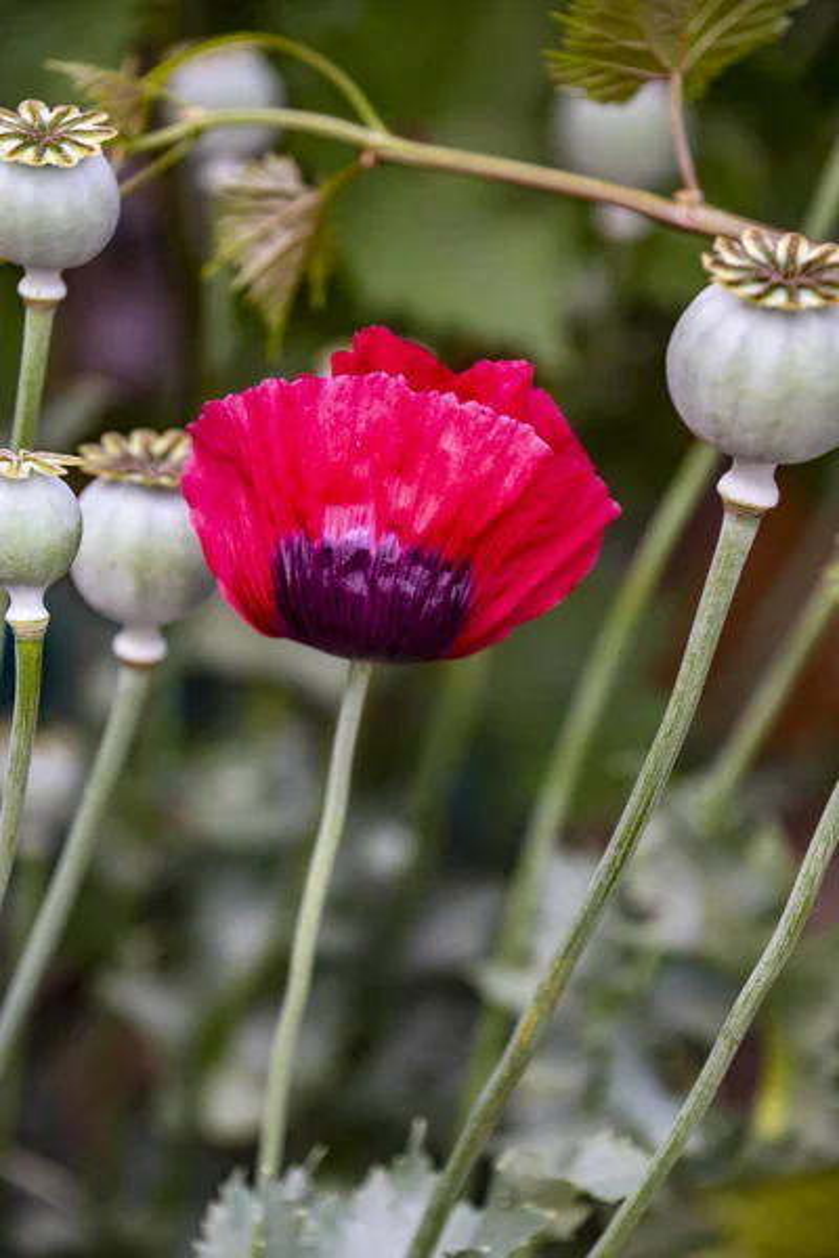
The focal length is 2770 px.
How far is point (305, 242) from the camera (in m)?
0.64
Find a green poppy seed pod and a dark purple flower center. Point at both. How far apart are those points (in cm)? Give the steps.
Green poppy seed pod: at (139, 539), depth ≈ 58.6 cm
Dark purple flower center: at (370, 596), depth ≈ 56.0 cm
Difference in the image plane ≈ 5.1 cm
Depth difference = 58.6 - 56.0 = 2.6 cm
Distance = √(difference in the image plane² + depth difference²) = √(5.1² + 2.6²) = 5.7 cm
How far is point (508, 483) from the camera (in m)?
0.54
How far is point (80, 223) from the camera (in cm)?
54.4
